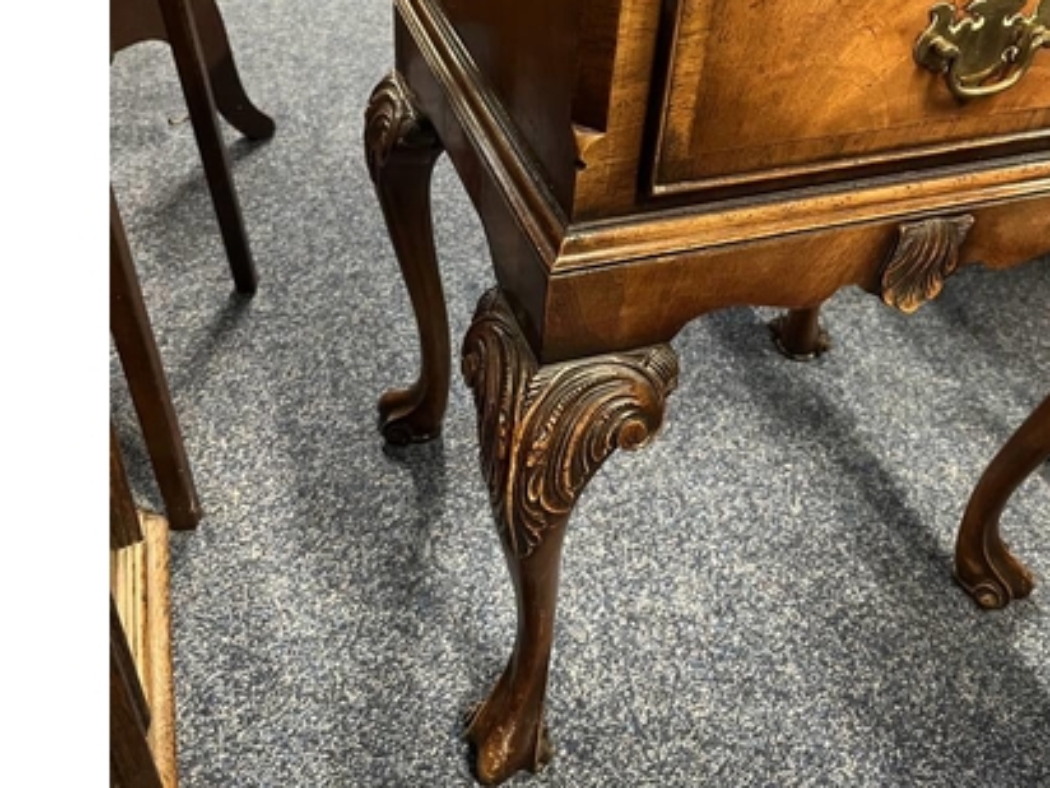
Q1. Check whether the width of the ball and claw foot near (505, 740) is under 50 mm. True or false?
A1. False.

